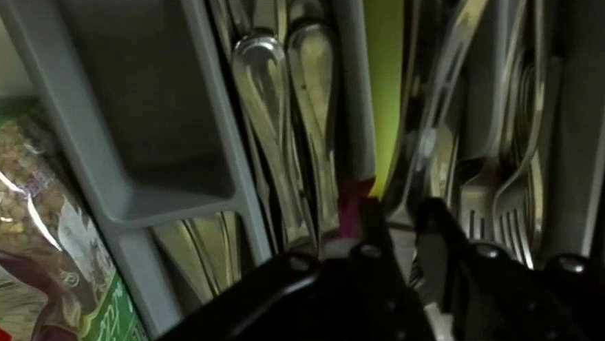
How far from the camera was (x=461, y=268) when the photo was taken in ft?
0.401

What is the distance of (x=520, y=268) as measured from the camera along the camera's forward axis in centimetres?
12.0

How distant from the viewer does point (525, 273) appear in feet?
0.386

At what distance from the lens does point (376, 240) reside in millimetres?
134

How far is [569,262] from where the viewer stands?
0.119 m

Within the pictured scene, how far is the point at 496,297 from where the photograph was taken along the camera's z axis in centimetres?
10.0

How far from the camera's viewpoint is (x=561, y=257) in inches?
4.79
